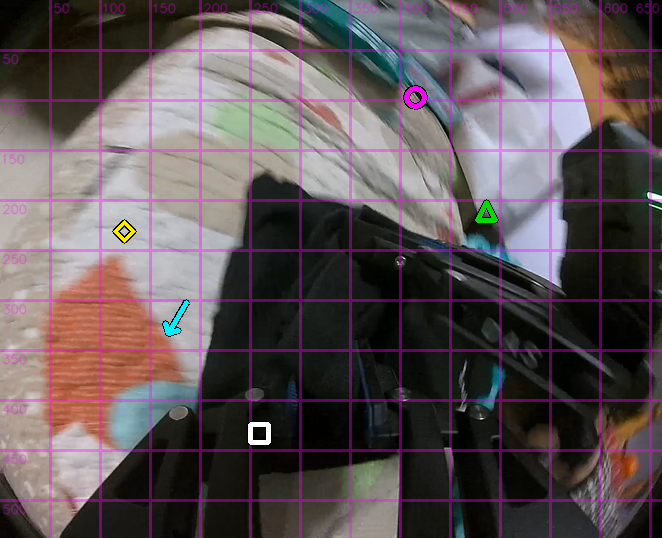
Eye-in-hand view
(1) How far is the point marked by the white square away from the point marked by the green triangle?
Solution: about 0.678 metres
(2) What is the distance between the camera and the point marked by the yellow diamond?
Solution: about 0.104 metres
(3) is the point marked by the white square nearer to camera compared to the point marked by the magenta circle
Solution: yes
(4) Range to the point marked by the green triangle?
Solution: about 0.547 metres
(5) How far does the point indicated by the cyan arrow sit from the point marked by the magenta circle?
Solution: about 0.634 metres
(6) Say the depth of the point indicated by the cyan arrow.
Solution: about 0.109 metres
